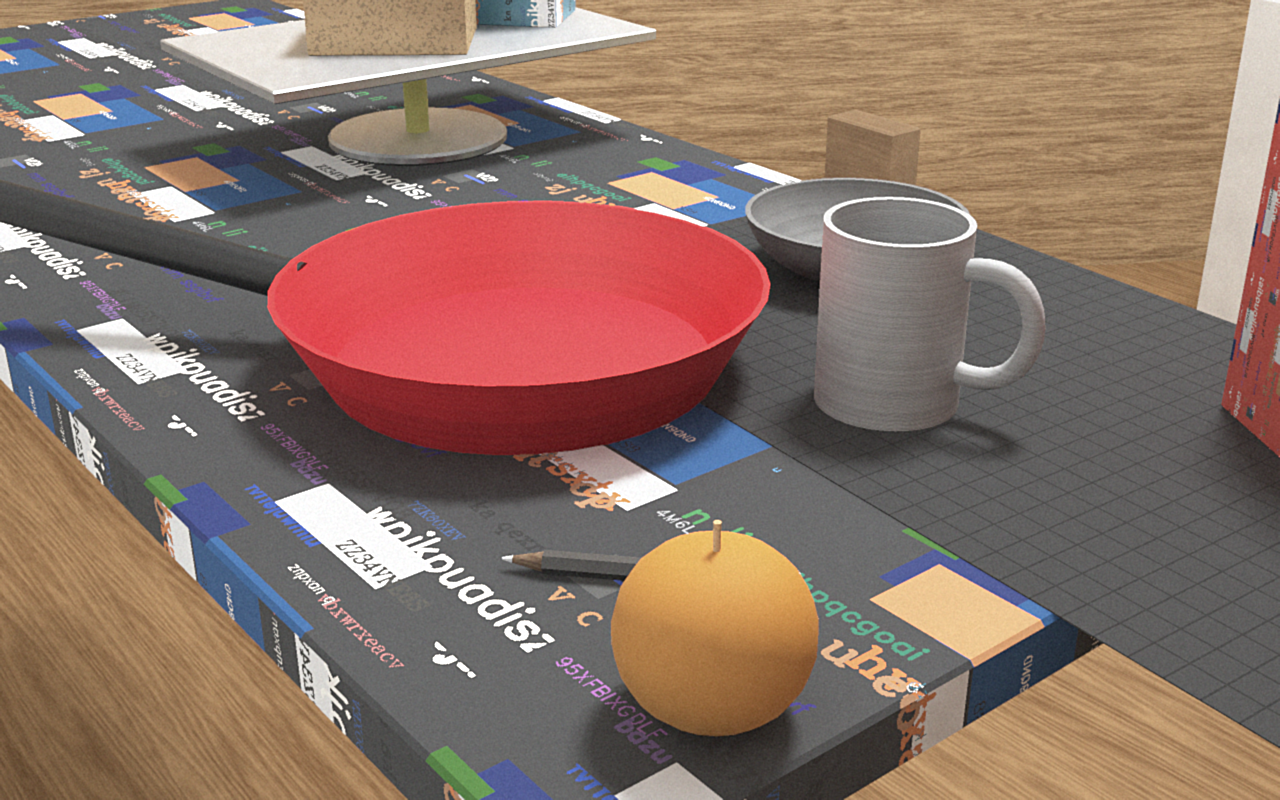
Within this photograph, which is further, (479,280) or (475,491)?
(479,280)

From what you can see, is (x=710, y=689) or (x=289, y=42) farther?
(x=289, y=42)

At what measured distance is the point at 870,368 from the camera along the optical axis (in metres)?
0.662

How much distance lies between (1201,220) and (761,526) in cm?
302.2

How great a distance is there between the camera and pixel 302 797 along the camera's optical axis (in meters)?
1.757

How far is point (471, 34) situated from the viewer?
3.404 ft

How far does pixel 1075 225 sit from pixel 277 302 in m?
2.850

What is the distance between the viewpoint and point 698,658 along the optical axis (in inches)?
17.60

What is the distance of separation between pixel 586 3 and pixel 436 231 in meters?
2.224

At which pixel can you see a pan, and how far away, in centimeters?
(477,313), 78.7 centimeters

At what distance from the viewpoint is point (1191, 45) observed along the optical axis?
10.325 feet

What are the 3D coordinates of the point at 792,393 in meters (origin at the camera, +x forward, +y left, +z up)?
(0.709, -0.073, 0.003)

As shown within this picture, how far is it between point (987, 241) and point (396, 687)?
0.528 metres

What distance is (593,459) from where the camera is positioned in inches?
25.61

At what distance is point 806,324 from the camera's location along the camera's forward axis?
78.4 centimetres

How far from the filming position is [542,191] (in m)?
0.989

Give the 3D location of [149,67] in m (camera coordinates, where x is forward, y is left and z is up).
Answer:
(1.305, 0.430, 0.292)

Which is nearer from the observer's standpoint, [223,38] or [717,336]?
[717,336]
